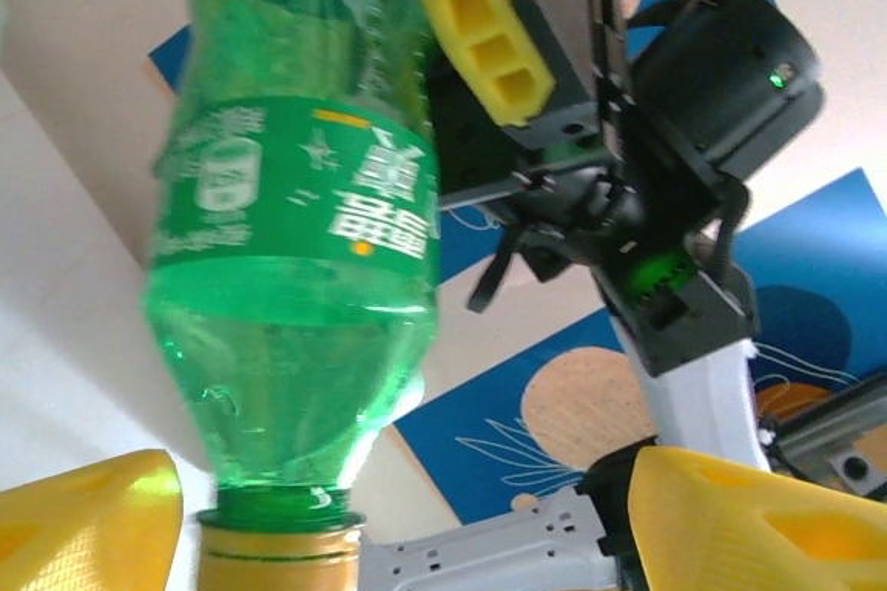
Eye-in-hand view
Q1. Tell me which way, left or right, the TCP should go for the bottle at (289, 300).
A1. left

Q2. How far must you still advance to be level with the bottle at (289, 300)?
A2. 21mm

